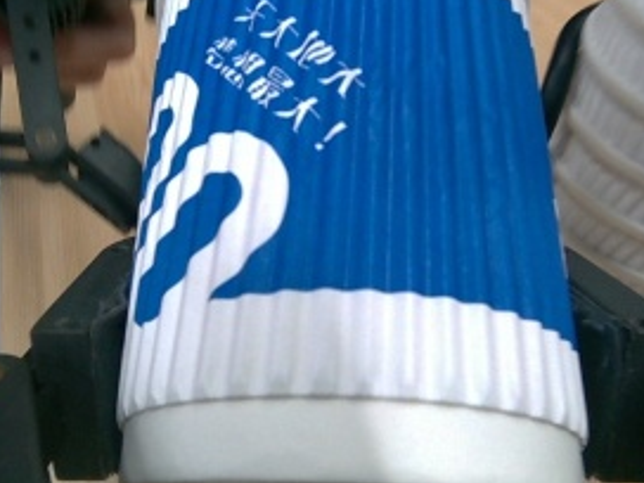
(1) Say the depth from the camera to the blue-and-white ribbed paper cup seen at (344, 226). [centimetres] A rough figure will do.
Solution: The camera is 6 cm from the blue-and-white ribbed paper cup seen at (344, 226).
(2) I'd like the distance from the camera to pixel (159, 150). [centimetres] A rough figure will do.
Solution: Maybe 7 cm.
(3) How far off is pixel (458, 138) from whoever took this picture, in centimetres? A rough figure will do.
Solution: Estimated at 6 cm.
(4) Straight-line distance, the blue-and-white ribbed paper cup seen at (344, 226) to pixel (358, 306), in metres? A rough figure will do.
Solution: Straight line: 0.01 m.
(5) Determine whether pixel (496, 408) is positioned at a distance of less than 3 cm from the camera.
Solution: Nope
